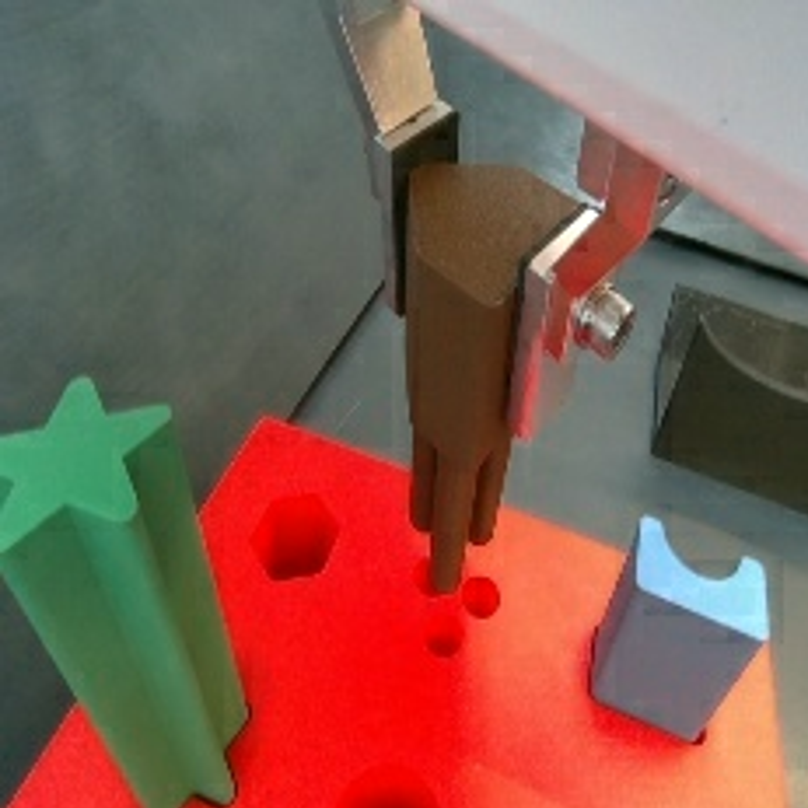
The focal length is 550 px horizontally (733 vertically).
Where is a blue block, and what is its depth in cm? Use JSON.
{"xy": [673, 641], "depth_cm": 16.7}
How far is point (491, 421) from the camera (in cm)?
13.1
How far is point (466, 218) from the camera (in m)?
0.121
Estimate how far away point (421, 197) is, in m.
0.125
